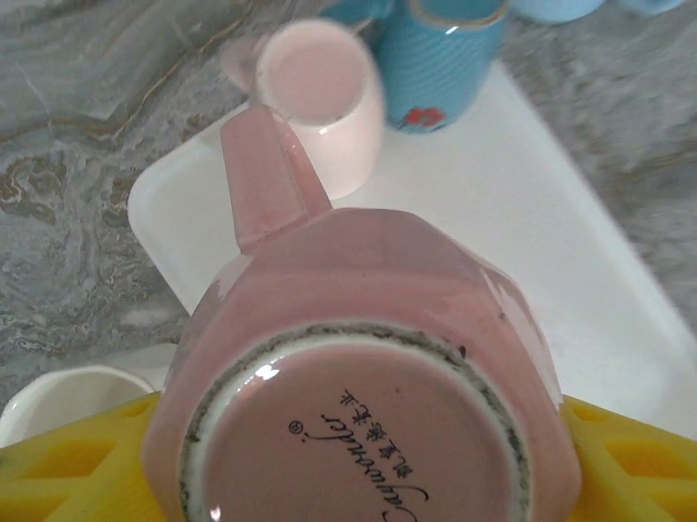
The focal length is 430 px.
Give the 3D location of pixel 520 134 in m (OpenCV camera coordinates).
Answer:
(0.118, -0.090, 0.301)

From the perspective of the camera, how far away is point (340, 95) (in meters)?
0.195

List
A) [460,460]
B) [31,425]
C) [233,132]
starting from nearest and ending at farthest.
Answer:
1. [460,460]
2. [233,132]
3. [31,425]

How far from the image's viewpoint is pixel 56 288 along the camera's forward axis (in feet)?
0.947

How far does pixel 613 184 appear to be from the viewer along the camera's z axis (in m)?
0.307

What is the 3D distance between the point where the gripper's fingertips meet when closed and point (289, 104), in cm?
15.0

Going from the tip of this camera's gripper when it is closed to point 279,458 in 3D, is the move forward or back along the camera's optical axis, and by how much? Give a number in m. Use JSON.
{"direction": "back", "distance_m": 0.034}

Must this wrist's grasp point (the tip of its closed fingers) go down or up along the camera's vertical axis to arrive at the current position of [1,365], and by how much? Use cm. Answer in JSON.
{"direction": "down", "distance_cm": 3.5}

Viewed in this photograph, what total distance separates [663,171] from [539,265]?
119 millimetres

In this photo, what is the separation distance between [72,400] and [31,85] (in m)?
0.236

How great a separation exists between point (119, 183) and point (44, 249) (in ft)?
0.223

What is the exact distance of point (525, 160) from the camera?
30.1 cm

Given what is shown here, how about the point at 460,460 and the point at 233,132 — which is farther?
the point at 233,132

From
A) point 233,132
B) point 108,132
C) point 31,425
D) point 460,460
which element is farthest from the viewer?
point 108,132

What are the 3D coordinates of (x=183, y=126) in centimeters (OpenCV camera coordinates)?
(-11.9, -9.4, 29.6)

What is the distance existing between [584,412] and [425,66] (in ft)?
0.638

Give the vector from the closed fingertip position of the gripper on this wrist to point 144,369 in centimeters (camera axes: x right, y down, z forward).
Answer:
(-9.8, 1.5, 10.3)

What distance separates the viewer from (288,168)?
0.095 metres

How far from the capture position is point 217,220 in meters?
0.291

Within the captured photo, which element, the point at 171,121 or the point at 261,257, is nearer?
the point at 261,257

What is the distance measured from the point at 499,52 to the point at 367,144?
0.155 m

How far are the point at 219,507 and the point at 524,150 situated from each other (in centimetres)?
30.1

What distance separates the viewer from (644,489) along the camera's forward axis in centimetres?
5.6

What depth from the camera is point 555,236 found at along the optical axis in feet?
0.986

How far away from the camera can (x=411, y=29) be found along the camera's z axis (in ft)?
0.676

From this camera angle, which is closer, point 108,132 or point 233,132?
point 233,132

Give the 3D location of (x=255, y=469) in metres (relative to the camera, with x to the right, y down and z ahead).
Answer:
(-0.014, 0.029, 0.059)
